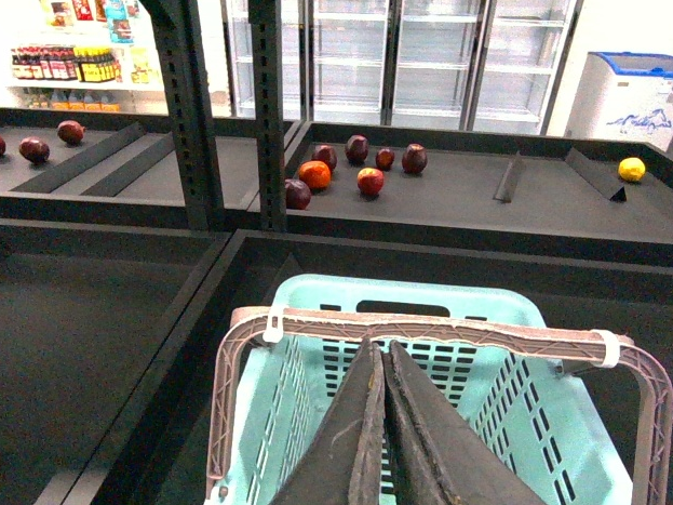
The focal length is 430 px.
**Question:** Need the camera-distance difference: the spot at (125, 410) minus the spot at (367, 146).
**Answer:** -37.6 inches

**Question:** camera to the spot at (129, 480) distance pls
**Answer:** 18.4 inches

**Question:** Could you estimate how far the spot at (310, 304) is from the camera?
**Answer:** 19.8 inches

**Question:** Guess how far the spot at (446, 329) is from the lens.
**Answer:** 10.5 inches

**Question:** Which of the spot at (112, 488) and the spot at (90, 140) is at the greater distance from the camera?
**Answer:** the spot at (90, 140)

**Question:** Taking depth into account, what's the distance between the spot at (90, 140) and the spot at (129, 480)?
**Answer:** 58.3 inches

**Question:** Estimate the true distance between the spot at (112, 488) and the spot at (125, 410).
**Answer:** 3.3 inches

